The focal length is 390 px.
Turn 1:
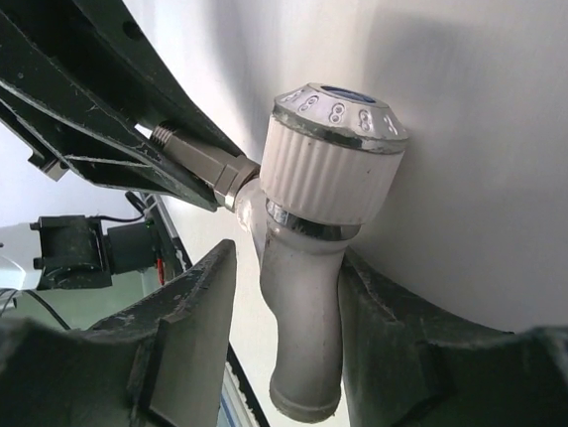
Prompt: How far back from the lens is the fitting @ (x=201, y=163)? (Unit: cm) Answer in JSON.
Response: {"answer_cm": 18.1}

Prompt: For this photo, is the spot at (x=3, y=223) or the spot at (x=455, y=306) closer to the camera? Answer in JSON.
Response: {"answer": "spot at (x=455, y=306)"}

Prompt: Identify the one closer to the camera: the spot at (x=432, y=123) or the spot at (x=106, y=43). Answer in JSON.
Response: {"answer": "spot at (x=432, y=123)"}

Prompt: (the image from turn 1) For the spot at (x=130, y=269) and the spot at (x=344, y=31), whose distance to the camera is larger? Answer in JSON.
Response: {"answer": "spot at (x=130, y=269)"}

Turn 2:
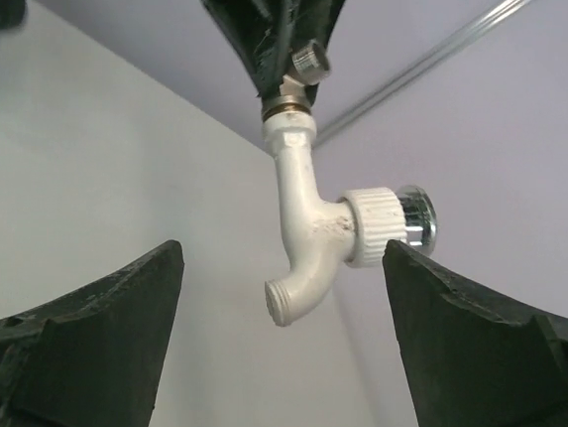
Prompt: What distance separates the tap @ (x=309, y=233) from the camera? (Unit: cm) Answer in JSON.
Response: {"answer_cm": 17.4}

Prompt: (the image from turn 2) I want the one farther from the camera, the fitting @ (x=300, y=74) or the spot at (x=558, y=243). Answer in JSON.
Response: {"answer": "spot at (x=558, y=243)"}

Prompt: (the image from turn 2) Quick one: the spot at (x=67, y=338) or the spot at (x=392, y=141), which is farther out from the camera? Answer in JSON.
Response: {"answer": "spot at (x=392, y=141)"}

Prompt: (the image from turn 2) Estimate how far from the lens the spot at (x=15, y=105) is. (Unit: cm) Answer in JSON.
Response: {"answer_cm": 45.2}

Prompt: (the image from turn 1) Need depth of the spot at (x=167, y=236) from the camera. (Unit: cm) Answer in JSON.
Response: {"answer_cm": 48.4}

